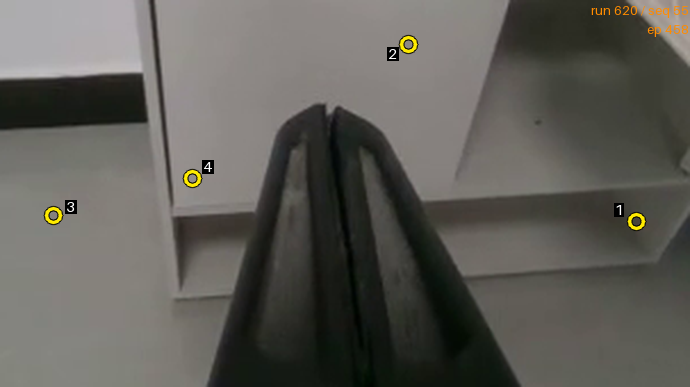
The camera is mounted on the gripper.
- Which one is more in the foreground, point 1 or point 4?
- point 4
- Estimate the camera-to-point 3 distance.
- roughly 78.3 cm
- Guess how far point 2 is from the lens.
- roughly 55.1 cm
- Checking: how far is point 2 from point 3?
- roughly 45.4 cm
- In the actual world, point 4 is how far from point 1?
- roughly 51.6 cm
